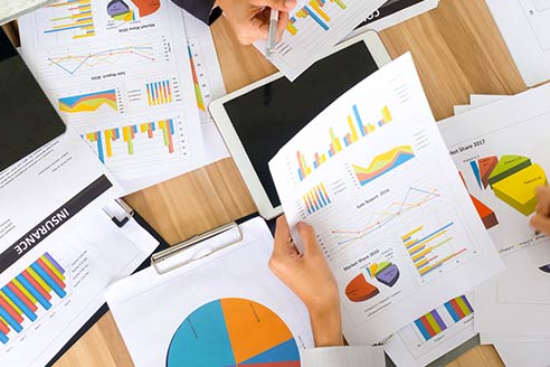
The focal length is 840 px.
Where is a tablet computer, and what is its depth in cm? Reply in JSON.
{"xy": [288, 110], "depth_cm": 111.5}
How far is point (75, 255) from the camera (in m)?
1.073
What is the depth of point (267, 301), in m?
1.072
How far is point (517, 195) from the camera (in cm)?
110.1
